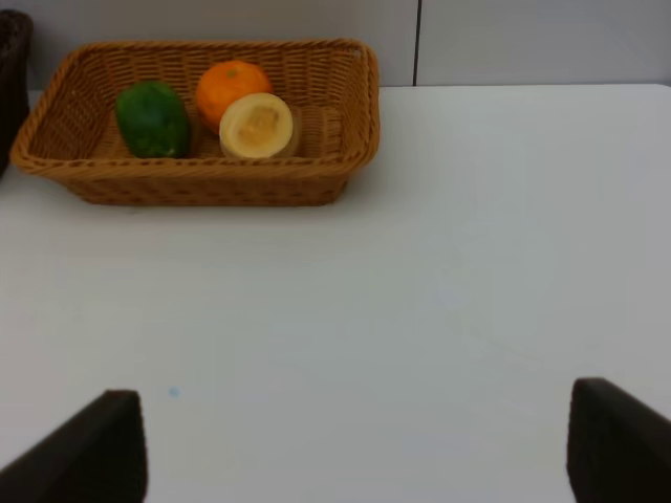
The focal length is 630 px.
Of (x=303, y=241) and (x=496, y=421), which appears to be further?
(x=303, y=241)

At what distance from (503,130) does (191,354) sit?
356 millimetres

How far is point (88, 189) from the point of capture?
0.511 metres

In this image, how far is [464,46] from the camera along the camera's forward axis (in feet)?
2.025

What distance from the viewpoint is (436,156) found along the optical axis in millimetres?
573

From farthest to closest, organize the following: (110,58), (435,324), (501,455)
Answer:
(110,58) > (435,324) > (501,455)

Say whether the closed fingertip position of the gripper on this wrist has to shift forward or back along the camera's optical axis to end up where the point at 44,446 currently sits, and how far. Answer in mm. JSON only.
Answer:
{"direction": "back", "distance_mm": 25}

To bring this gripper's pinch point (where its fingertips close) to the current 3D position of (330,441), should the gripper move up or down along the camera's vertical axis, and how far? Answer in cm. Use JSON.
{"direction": "down", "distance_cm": 8.2}

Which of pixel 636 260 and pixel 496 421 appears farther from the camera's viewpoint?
pixel 636 260

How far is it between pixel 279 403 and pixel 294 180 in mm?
171

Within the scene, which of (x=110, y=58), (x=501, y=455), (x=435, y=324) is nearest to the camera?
(x=501, y=455)

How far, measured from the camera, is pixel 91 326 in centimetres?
45.2

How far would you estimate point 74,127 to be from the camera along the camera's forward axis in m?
0.565

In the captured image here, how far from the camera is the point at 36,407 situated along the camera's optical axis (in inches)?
16.06

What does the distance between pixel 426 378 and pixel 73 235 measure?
0.308 metres

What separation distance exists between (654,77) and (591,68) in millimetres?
66

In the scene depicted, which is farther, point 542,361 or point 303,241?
point 303,241

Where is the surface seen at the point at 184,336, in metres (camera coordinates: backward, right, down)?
(-0.443, -0.105, 0.057)

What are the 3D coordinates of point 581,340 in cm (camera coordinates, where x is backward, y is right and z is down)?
(-42.8, 16.6, 5.7)

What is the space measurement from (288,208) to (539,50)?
0.981 ft

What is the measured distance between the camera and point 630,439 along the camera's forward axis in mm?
103

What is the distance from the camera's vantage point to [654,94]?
62.6cm

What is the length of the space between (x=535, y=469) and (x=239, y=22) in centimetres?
46.8

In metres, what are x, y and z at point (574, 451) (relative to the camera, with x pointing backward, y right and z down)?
(-0.125, 0.047, 0.038)

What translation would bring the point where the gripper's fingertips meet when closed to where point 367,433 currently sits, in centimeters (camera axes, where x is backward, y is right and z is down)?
(-26.6, 1.5, 7.7)

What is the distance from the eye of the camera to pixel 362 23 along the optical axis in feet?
1.977

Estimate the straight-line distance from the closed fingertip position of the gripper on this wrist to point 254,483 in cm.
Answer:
27.2
